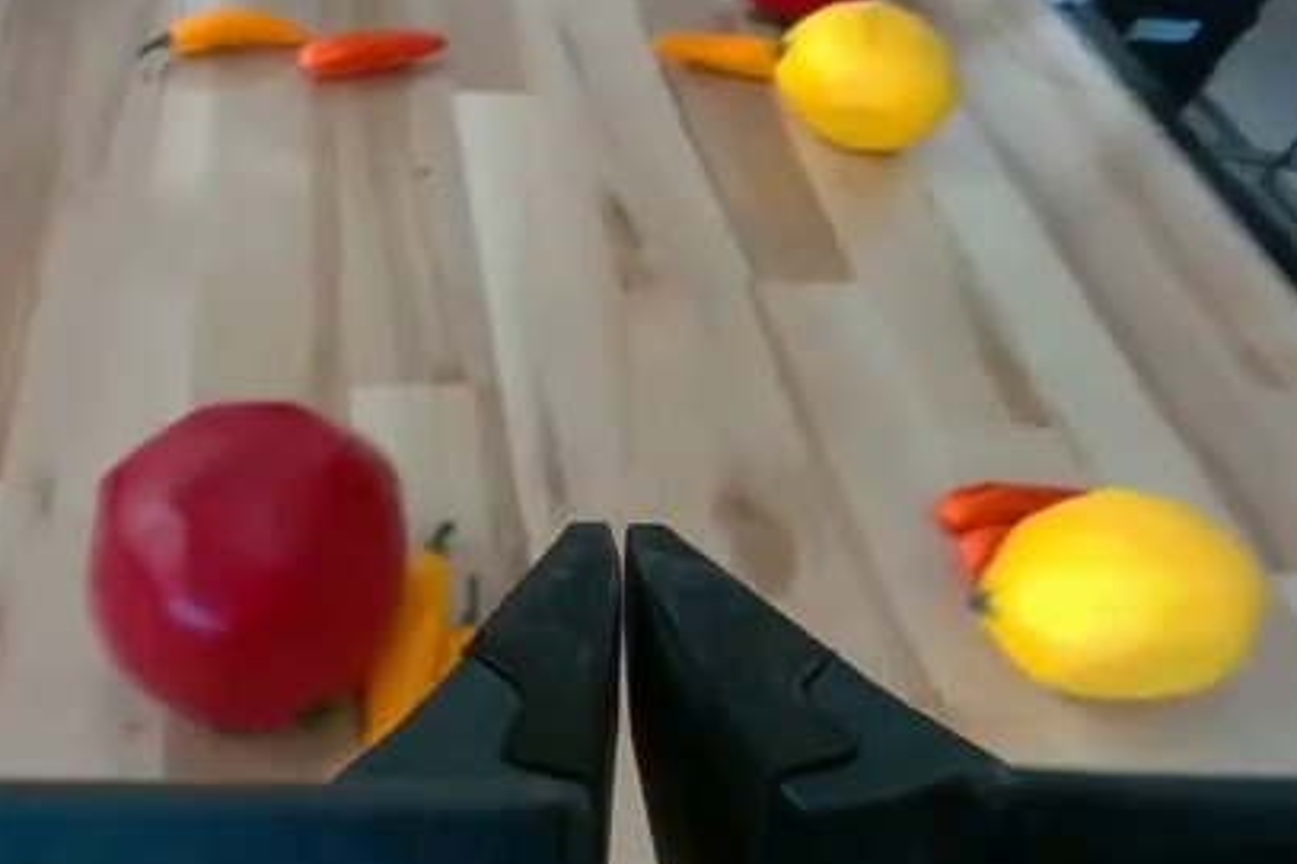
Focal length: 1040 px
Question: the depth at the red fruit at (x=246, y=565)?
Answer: 19.6 cm

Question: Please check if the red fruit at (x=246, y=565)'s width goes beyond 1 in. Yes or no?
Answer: Yes

